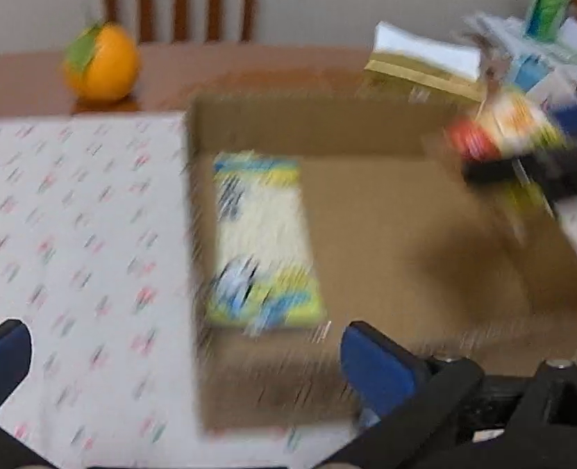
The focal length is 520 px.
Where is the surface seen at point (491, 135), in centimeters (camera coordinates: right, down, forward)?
(10.3, -4.7, 24.2)

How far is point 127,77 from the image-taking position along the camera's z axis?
482 millimetres

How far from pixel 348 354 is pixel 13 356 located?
0.296ft

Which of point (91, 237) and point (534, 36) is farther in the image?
point (534, 36)

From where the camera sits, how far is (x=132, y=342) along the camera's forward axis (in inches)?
12.10

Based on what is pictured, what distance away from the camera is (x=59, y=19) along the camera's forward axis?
1.13 metres

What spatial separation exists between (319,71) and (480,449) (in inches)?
23.28

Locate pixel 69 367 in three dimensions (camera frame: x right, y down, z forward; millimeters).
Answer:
(-129, 83, 285)

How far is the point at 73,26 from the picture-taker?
115.5 cm

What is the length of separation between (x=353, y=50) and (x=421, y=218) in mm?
355

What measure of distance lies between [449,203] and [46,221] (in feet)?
1.10

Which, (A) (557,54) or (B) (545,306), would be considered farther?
(A) (557,54)

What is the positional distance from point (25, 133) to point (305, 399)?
1.204ft

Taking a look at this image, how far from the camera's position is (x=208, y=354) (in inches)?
8.78

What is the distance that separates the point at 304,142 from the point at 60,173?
213mm

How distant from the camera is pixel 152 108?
503mm

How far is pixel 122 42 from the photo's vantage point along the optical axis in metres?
0.47

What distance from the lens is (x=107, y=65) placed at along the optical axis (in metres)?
0.46

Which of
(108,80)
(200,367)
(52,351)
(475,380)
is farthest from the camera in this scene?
(108,80)

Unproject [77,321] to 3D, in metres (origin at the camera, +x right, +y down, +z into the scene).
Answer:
(-0.134, 0.058, 0.310)

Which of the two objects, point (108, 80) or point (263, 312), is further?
point (108, 80)

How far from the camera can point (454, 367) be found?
101 millimetres

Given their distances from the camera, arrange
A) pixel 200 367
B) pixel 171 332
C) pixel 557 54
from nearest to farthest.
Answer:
pixel 200 367
pixel 171 332
pixel 557 54
